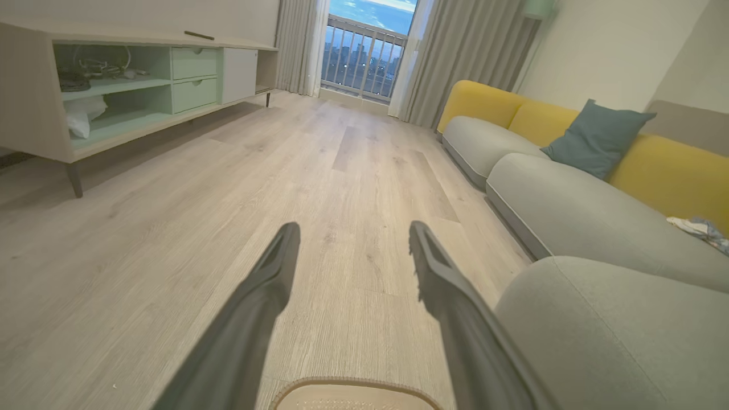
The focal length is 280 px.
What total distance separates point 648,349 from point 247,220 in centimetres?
107.5

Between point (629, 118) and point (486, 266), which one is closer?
point (486, 266)

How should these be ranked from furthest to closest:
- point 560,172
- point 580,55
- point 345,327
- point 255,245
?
point 580,55
point 560,172
point 255,245
point 345,327

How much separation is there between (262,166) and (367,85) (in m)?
2.722

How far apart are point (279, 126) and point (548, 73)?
2.791 metres

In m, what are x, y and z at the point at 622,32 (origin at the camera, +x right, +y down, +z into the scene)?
(2.029, -1.273, 2.041)

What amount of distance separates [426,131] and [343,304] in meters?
2.928

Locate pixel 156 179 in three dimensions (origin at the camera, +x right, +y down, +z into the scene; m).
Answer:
(-0.829, -0.069, 1.112)

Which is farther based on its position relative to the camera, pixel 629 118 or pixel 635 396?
pixel 629 118

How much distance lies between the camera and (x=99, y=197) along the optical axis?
92.9cm

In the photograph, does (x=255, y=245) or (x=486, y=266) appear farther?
(x=486, y=266)

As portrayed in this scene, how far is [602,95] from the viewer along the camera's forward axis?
6.986ft

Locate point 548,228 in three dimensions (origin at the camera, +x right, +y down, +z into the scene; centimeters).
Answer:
(80.3, 14.0, 118.5)

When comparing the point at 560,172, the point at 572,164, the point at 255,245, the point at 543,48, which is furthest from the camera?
the point at 543,48

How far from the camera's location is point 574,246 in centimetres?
102.9

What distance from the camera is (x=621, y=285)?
52.6 cm

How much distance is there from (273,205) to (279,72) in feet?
9.394

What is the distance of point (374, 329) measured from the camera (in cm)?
74.2

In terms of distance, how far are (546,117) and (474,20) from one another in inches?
67.51

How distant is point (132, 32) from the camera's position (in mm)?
1005

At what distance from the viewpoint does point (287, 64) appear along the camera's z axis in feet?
11.214

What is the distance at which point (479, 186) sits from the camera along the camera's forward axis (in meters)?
1.957

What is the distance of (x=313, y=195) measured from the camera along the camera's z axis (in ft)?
4.336
